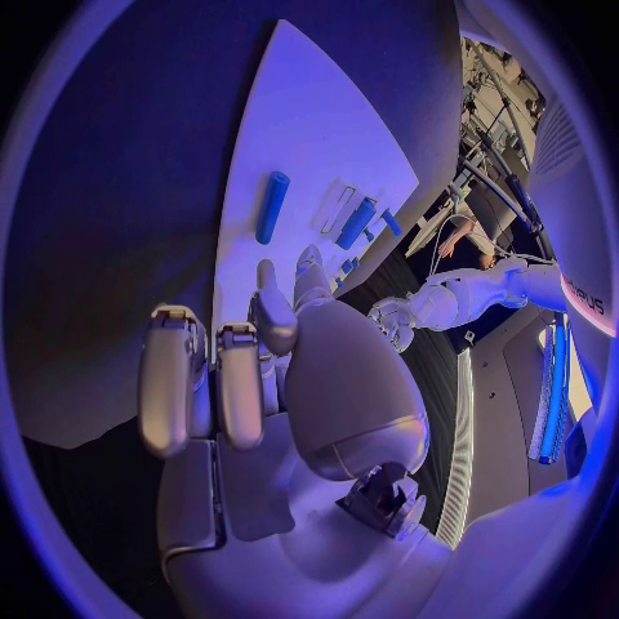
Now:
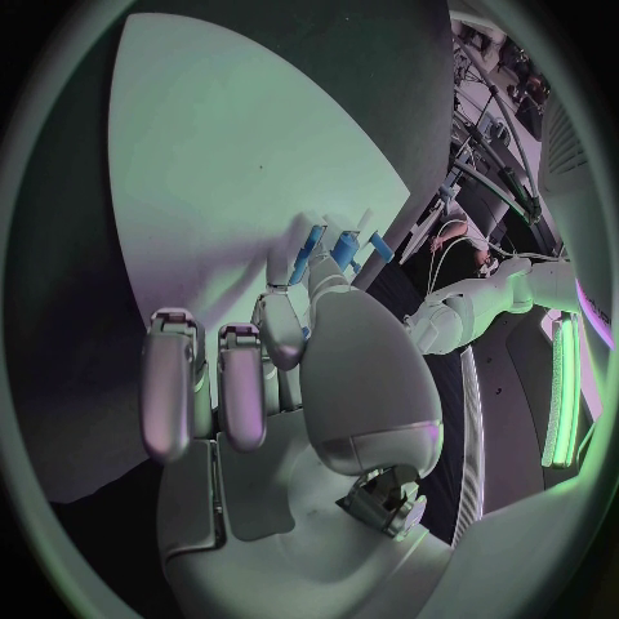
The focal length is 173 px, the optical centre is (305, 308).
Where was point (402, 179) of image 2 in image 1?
[413, 169]
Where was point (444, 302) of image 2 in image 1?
[443, 284]
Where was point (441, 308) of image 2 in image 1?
[440, 288]
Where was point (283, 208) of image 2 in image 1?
[329, 169]
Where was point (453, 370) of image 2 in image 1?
[449, 369]
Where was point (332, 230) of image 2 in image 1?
[358, 194]
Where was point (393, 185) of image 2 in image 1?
[405, 173]
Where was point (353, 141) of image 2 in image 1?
[379, 133]
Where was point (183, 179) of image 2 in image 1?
[283, 131]
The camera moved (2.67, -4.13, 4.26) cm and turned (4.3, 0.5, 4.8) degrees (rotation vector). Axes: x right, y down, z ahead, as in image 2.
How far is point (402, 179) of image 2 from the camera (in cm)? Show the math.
In image 1: (413, 169)
Lens distortion: too large to triangulate
Estimated depth ≈ 20.7 cm
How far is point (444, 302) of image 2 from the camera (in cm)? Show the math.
In image 1: (443, 284)
Lens distortion: too large to triangulate
Estimated depth ≈ 31.4 cm
